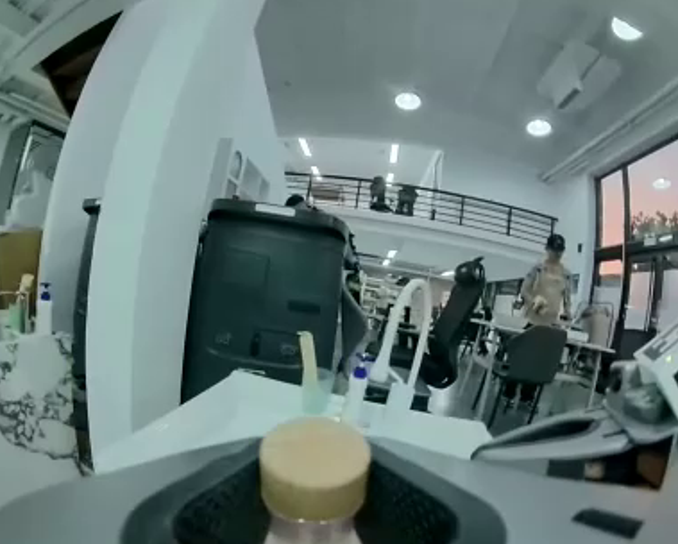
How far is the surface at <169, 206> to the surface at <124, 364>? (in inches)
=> About 17.2 inches, straight-line.
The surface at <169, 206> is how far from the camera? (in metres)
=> Estimated at 0.638 metres.
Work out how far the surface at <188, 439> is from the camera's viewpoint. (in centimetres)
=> Roughly 35.5 centimetres from the viewpoint.
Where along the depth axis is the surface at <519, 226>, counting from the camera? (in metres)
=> About 5.925 metres from the camera.
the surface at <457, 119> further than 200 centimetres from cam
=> Yep
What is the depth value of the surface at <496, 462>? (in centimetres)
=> I'd say 14.2 centimetres.
